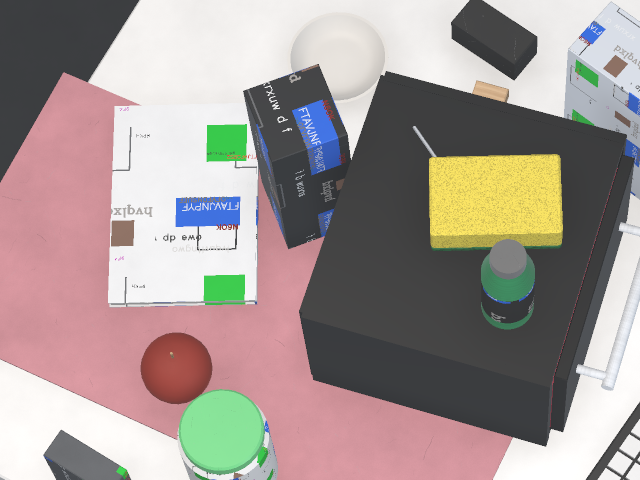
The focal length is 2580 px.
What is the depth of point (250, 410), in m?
2.21
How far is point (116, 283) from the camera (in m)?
2.38
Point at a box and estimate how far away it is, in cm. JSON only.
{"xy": [299, 151], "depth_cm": 221.4}
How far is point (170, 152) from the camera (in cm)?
243.0
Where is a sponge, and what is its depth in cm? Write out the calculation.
Pixel: (495, 201)
Opposite edges: (430, 204), (561, 201)
Apparent span = √((561 - 430)² + (204 - 201)²) = 131 px
Actual span ≈ 11.1 cm
Distance from the camera = focal length × actual span / apparent span = 2580 × 11.1 / 131 = 218.6 cm
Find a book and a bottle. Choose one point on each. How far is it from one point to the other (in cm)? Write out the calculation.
Book: at (183, 206), depth ≈ 240.9 cm
Bottle: at (507, 285), depth ≈ 210.0 cm
Offset across the image ≈ 28.9 cm
Depth offset = 240.9 - 210.0 = 30.9 cm
Distance = √(offset across the image² + depth offset²) = √(28.9² + 30.9²) = 42.3 cm
